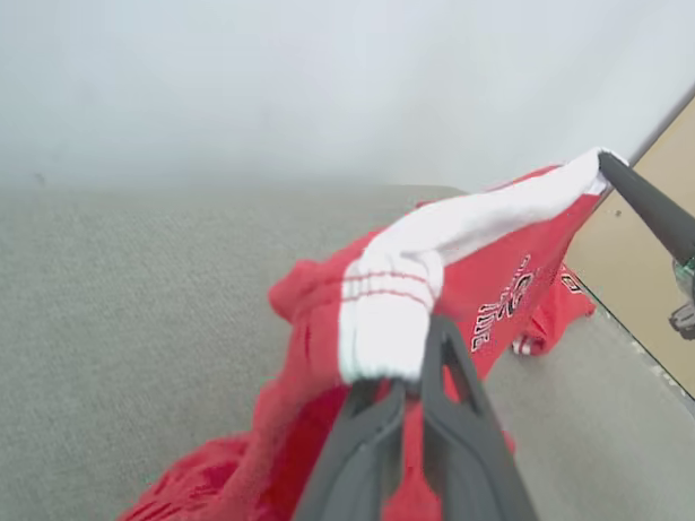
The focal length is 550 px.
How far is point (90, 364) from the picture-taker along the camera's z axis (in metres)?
0.354

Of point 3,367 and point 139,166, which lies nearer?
point 3,367

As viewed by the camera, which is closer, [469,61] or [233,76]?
[233,76]

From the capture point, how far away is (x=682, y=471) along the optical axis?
556 millimetres

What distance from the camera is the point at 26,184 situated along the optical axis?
0.534m

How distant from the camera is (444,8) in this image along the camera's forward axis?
0.707m

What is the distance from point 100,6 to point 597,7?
74.2cm

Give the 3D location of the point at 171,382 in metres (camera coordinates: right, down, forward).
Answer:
(-0.116, 0.081, 0.365)

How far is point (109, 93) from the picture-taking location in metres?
0.530

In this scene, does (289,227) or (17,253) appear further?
(289,227)

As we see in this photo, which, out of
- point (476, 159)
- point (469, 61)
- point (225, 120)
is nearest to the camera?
point (225, 120)

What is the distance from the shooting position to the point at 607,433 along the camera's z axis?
1.828 feet

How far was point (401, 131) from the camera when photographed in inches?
31.67

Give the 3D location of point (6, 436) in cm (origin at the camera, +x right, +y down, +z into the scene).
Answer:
(-17.9, 9.2, 29.2)

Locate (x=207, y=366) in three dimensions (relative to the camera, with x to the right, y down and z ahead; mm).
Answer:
(-98, 75, 390)

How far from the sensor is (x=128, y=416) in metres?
0.331

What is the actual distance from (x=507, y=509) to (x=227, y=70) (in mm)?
590

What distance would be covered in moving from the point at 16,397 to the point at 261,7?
1.395ft

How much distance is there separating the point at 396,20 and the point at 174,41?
269mm

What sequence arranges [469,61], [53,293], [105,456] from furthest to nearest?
[469,61]
[53,293]
[105,456]

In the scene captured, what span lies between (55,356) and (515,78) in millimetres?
771

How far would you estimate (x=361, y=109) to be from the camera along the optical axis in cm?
73.0
